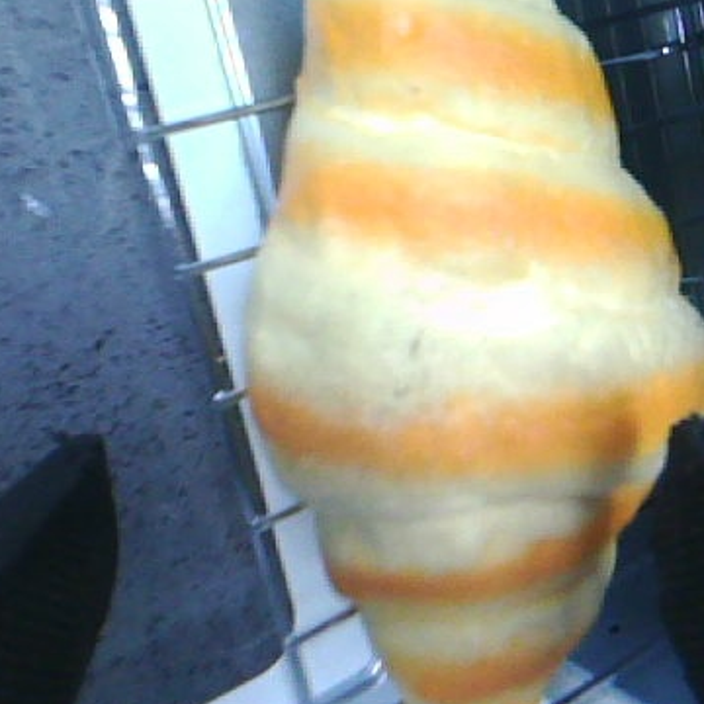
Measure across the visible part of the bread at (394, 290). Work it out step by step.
Actual size ~ 6.5 cm
Endpoints: (248, 351), (641, 189)
Size in pixels = sqrt((641 - 248)**2 + (351 - 189)**2) = 425 px
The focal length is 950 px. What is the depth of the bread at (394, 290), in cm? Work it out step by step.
Distance from the camera = focal length * actual size / size in pixels = 950 * 6.5 / 425 = 14.5 cm
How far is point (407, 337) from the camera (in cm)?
13.3
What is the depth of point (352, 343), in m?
0.13
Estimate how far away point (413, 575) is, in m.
0.15
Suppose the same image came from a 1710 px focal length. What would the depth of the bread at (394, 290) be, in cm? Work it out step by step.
Distance from the camera = focal length * actual size / size in pixels = 1710 * 6.5 / 425 = 26.2 cm
